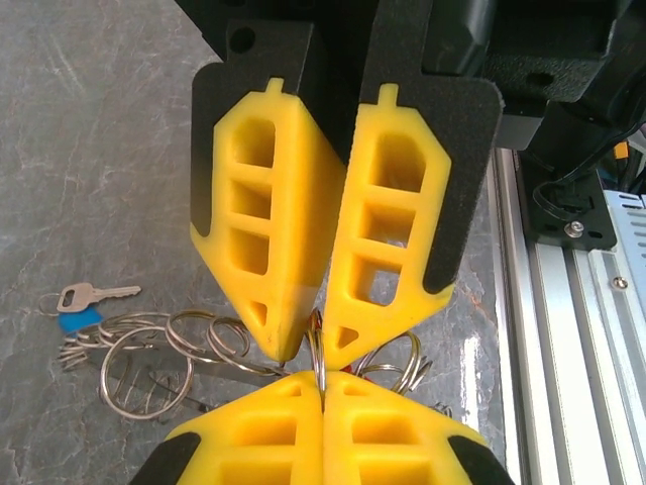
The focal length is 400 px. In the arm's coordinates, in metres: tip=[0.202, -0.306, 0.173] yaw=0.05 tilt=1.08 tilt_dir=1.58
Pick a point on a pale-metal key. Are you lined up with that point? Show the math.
Pale-metal key: at (91, 295)
Where the gripper would land, going straight down: (307, 470)
Offset right in the image ≈ -0.154 m
Offset up in the image ≈ 0.106 m
Image right, in the arm's axes = (cos(yaw), sin(yaw)) = (cos(0.05), sin(0.05)) = (0.999, 0.050)
Image up, in the arm's axes = (-sin(yaw), cos(yaw)) = (-0.050, 0.999)
Move = offset right · image right + offset up · image up = -0.154 · (0.999, 0.050) + 0.106 · (-0.050, 0.999) = (-0.159, 0.098) m
Target = tip + move = (0.202, -0.306) + (-0.159, 0.098) = (0.043, -0.208) m
Distance to move = √((-0.159)² + 0.098²) = 0.187 m
Lined up (within 0.02 m)? 0.187 ≥ 0.02, so no
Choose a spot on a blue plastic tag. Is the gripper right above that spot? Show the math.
Blue plastic tag: at (79, 320)
Where the gripper would land, going straight down: (307, 470)
Offset right in the image ≈ -0.156 m
Offset up in the image ≈ 0.087 m
Image right, in the arm's axes = (cos(yaw), sin(yaw)) = (cos(0.05), sin(0.05)) = (0.999, 0.050)
Image up, in the arm's axes = (-sin(yaw), cos(yaw)) = (-0.050, 0.999)
Move = offset right · image right + offset up · image up = -0.156 · (0.999, 0.050) + 0.087 · (-0.050, 0.999) = (-0.160, 0.079) m
Target = tip + move = (0.202, -0.306) + (-0.160, 0.079) = (0.042, -0.227) m
Distance to move = √((-0.160)² + 0.079²) = 0.178 m
Lined up (within 0.02 m)? 0.178 ≥ 0.02, so no
